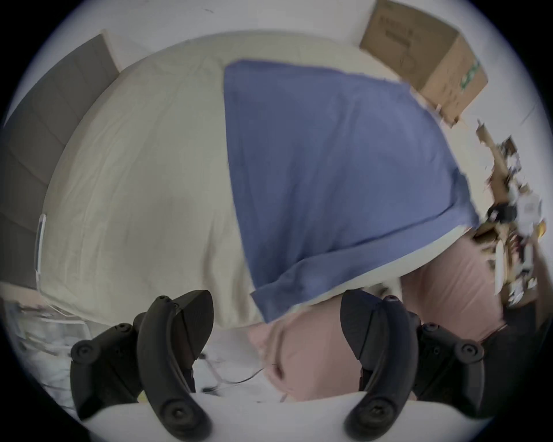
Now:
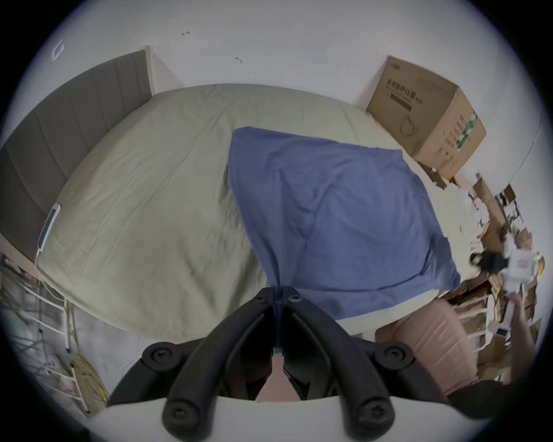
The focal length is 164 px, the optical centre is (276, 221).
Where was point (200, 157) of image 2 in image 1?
[190, 97]
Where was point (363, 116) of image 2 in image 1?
[358, 51]
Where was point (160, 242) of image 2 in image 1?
[161, 205]
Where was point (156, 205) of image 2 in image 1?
[146, 162]
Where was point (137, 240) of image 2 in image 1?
[130, 214]
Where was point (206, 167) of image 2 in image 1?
[202, 104]
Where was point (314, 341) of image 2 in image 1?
on the gripper
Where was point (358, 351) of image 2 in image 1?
on the gripper
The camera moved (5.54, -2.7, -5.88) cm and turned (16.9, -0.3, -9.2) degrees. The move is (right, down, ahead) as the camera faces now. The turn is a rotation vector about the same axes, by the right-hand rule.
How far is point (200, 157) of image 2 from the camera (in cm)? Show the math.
In image 1: (190, 97)
Lens distortion: too large to triangulate
Depth ~ 33.5 cm
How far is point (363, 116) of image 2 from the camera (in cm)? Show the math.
In image 1: (358, 51)
Lens distortion: too large to triangulate
Depth ~ 75.9 cm
